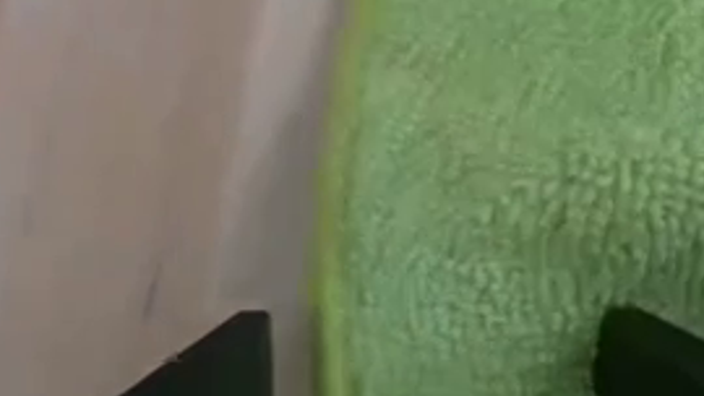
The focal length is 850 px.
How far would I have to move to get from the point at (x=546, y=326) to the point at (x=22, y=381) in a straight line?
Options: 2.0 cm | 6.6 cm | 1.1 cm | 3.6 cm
6.6 cm
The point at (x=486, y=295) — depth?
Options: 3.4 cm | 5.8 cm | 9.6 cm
9.6 cm
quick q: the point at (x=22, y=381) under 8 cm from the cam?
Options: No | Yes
No
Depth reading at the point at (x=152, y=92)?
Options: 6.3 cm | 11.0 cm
11.0 cm
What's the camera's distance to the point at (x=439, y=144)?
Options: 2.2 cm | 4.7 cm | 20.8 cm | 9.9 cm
9.9 cm
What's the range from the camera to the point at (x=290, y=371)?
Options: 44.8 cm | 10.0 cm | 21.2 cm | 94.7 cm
10.0 cm
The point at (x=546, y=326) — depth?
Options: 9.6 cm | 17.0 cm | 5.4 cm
9.6 cm
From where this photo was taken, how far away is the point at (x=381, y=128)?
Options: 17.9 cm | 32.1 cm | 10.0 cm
10.0 cm
